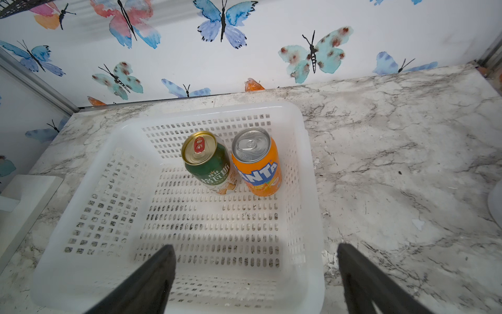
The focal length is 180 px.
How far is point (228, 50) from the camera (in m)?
0.406
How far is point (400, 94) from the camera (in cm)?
37.1
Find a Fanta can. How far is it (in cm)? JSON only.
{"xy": [258, 168], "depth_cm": 22.5}
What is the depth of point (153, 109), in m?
0.502
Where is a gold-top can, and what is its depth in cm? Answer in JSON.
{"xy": [206, 163], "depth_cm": 23.5}
